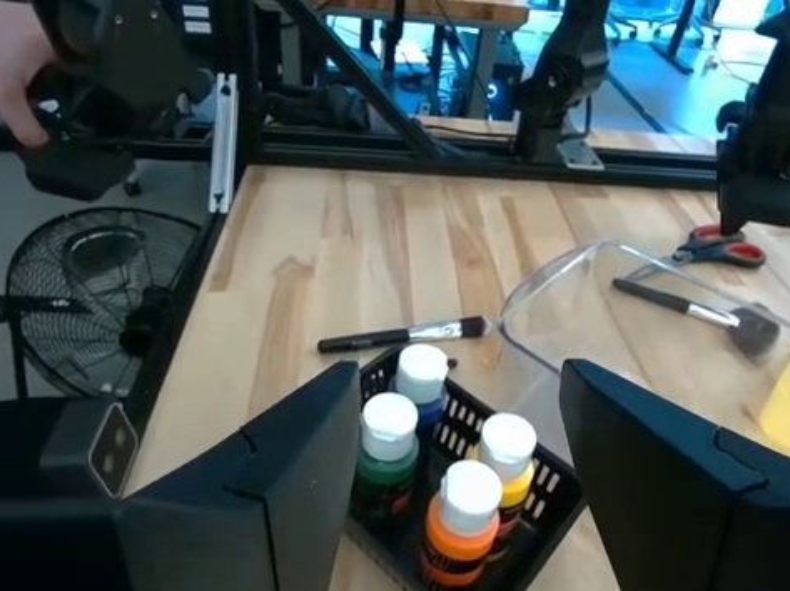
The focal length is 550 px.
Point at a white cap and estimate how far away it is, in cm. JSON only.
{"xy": [470, 486], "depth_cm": 24.1}
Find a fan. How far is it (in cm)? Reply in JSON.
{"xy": [102, 257], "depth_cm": 107.2}
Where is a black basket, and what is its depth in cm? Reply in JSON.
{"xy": [555, 489], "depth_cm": 31.6}
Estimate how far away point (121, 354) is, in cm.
118.1
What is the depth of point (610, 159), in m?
0.732
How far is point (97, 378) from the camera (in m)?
1.220
